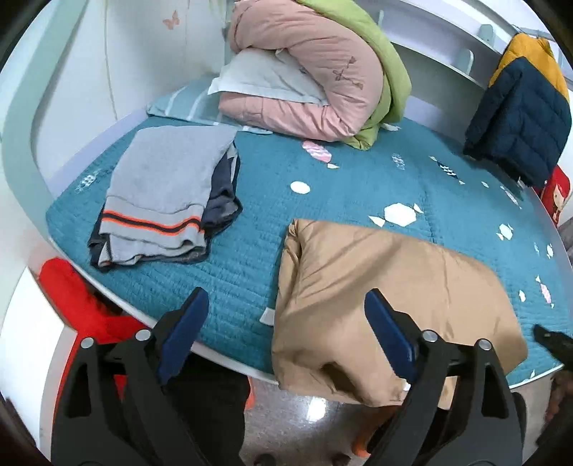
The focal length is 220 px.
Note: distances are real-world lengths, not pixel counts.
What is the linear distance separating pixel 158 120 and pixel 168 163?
20.25 inches

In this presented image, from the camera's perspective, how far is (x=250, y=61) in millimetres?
536

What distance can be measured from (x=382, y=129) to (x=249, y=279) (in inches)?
33.56

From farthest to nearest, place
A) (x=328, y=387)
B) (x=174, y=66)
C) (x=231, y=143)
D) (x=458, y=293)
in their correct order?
(x=174, y=66)
(x=231, y=143)
(x=458, y=293)
(x=328, y=387)

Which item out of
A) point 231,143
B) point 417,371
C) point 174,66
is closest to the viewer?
point 417,371

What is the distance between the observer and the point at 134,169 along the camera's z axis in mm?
320

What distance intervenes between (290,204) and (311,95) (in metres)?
0.377

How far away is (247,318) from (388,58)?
814mm

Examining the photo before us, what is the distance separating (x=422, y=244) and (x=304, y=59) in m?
0.586

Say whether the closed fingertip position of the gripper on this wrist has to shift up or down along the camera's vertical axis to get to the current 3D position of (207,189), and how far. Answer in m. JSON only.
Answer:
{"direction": "up", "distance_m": 0.105}

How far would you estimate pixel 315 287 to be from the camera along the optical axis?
29.3 cm

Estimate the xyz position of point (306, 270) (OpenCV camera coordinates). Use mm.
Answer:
(32, 54, 316)

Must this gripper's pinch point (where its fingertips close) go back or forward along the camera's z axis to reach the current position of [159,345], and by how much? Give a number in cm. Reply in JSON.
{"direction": "back", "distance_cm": 6.3}

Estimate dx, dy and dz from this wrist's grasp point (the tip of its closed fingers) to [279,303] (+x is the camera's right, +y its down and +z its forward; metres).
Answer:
(-0.006, 0.066, 0.174)

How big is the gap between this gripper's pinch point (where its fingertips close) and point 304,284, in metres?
0.177

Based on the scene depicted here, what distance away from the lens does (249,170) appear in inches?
20.67

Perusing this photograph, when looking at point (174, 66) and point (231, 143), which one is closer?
point (231, 143)

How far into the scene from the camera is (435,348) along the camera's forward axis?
62mm

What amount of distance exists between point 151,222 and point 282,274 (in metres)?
0.227

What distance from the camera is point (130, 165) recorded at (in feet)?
1.051

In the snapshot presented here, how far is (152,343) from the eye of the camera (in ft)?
0.223

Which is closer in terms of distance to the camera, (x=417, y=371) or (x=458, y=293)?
(x=417, y=371)

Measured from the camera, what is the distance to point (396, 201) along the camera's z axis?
51.3cm

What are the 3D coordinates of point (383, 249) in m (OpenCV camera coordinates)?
(0.159, 0.026, 0.329)

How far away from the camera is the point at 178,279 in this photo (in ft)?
1.086

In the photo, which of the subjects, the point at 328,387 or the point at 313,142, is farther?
the point at 313,142

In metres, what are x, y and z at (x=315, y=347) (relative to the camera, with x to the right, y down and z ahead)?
(0.034, 0.127, 0.219)
